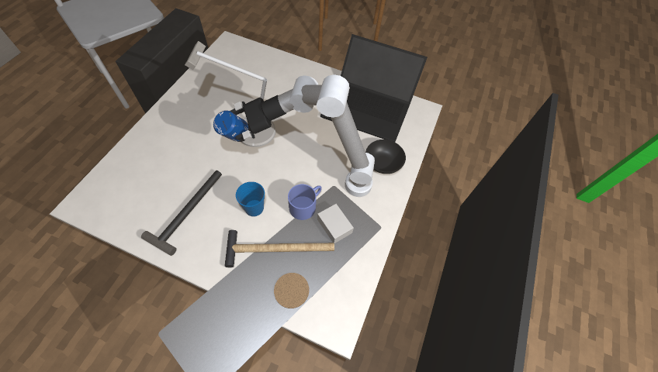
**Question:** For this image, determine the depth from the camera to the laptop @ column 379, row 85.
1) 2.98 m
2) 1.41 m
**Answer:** 2) 1.41 m

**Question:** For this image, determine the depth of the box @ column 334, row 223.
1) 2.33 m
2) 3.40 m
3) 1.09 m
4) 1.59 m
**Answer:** 3) 1.09 m

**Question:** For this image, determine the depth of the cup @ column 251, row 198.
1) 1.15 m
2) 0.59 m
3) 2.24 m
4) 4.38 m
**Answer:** 1) 1.15 m

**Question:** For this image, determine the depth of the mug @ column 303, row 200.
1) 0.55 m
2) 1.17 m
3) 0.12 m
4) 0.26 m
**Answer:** 2) 1.17 m

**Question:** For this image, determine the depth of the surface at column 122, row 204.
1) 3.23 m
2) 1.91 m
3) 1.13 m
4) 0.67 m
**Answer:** 3) 1.13 m

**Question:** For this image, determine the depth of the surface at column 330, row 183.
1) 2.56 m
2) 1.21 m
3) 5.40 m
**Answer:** 2) 1.21 m

